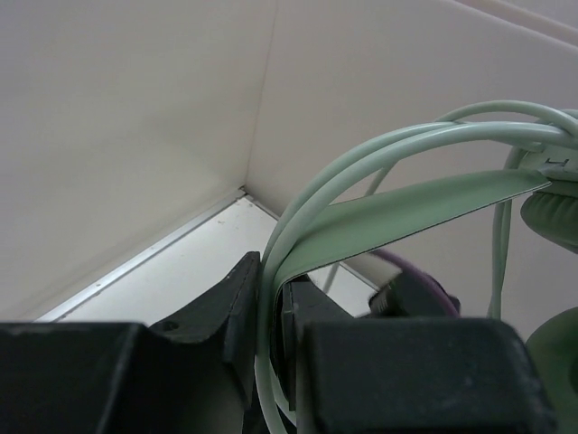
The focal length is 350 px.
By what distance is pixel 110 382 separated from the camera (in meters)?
0.03

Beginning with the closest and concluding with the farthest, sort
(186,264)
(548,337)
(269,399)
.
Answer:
(269,399) < (548,337) < (186,264)

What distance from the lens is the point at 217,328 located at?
70mm

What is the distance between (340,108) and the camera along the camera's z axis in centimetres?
70.2

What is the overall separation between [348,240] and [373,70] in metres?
0.60

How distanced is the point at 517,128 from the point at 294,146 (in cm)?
71.5

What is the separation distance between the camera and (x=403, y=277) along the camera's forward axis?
32.8 cm

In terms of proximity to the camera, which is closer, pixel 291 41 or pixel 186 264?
pixel 291 41

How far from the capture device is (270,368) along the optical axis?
117 millimetres

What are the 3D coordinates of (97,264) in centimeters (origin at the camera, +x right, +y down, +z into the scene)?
(-37.4, 8.2, 67.8)

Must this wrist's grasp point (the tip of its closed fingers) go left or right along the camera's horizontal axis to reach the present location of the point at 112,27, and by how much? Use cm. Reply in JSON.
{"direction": "left", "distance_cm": 21.7}

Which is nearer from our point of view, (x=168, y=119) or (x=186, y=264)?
(x=168, y=119)

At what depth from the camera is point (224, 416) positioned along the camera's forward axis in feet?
0.22

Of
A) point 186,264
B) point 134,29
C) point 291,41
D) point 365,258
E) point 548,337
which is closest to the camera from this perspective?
point 548,337

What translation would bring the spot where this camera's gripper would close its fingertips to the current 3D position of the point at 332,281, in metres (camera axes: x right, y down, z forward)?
(0.100, 0.118, 0.651)

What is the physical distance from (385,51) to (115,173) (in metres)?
0.50

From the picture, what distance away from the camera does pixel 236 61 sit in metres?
0.66

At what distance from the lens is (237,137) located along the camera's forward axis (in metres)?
0.81

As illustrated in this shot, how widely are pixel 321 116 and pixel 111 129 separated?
402mm

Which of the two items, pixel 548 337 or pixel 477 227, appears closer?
pixel 548 337

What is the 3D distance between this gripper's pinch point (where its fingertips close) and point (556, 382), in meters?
0.14

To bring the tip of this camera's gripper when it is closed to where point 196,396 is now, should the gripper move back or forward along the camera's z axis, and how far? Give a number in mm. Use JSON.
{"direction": "back", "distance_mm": 100}

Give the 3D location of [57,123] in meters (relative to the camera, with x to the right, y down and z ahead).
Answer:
(-0.300, -0.126, 0.448)

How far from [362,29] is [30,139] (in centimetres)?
52.9

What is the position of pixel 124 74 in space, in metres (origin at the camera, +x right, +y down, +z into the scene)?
(-0.231, -0.204, 0.485)

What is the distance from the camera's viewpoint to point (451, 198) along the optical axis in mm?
116

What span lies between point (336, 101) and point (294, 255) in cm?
64.1
